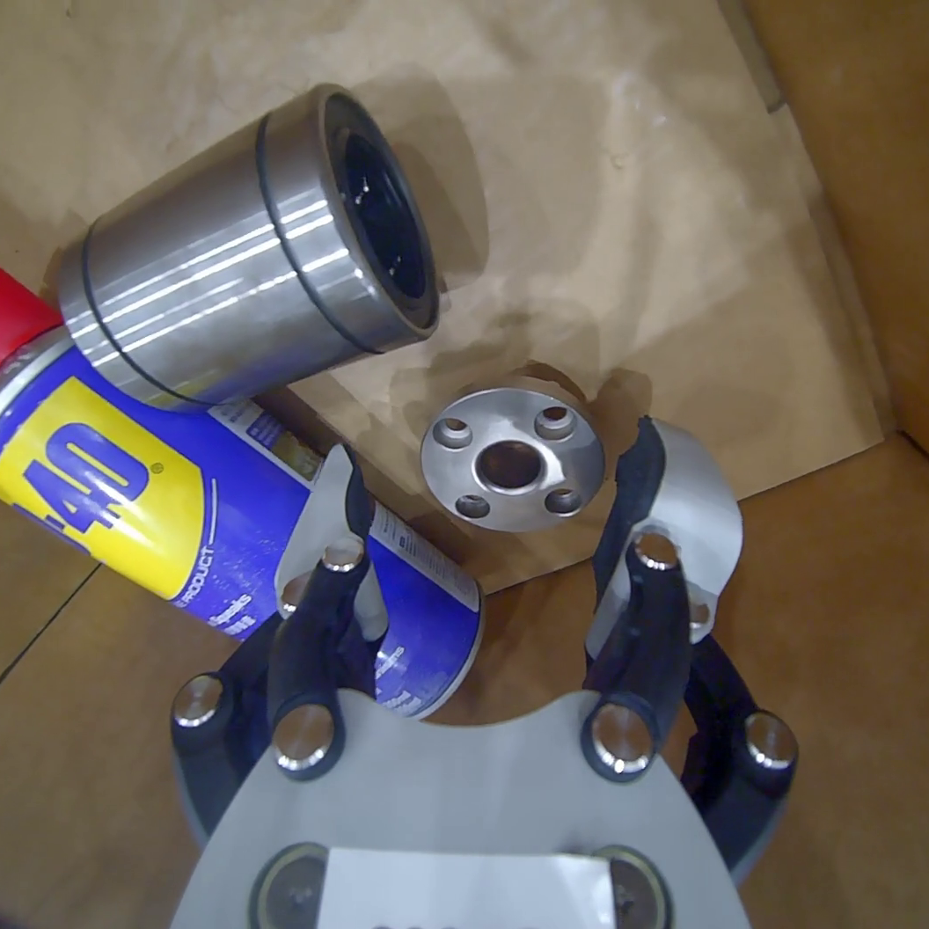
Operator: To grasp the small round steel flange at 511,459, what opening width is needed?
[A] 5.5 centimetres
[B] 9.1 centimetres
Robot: A
